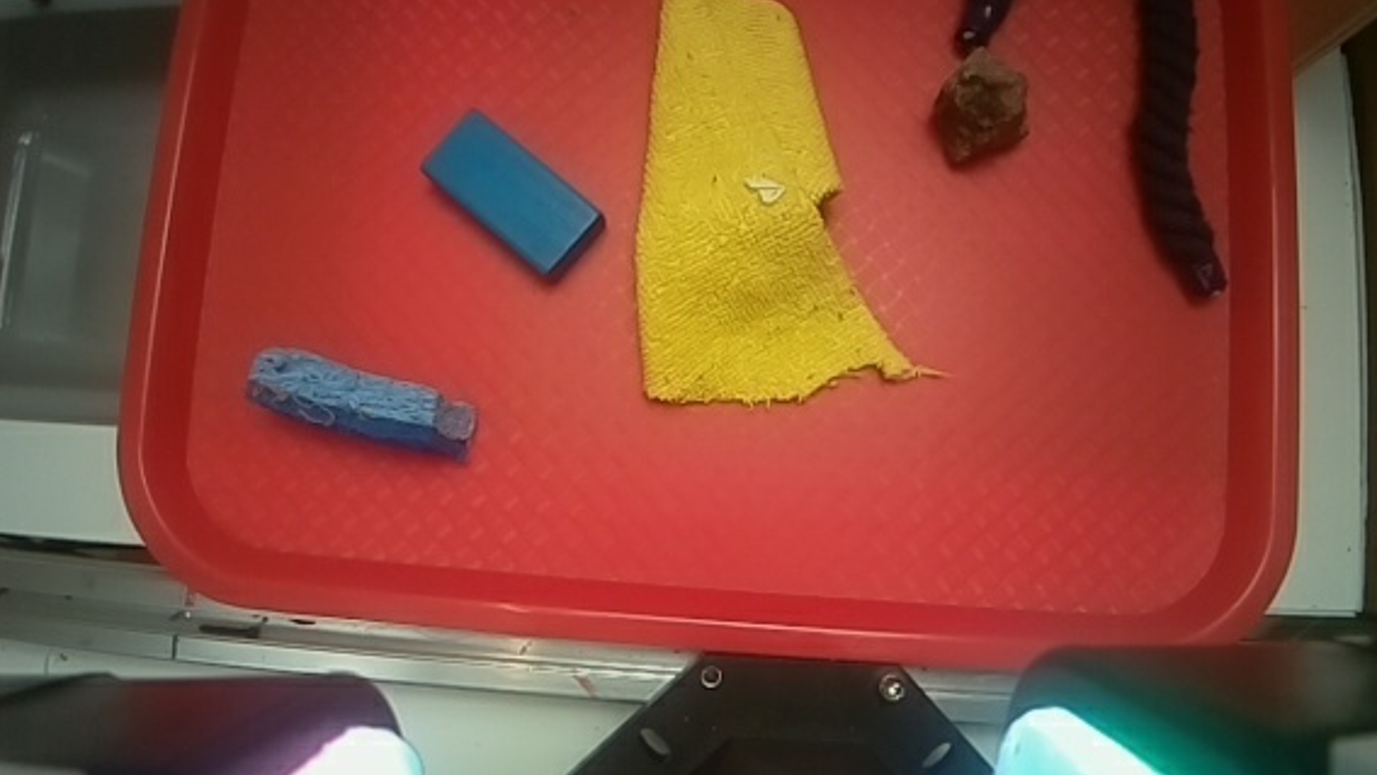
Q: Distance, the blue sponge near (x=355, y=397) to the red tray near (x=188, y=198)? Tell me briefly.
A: Somewhere around 10.5 centimeters.
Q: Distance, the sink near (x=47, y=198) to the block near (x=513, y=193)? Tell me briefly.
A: Somewhere around 19.5 centimeters.
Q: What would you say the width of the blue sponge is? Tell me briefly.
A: My estimate is 2.2 centimeters.
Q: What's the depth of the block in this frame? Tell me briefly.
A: Looks like 28.2 centimeters.
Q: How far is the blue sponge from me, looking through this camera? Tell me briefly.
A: About 27.2 centimeters from the camera.
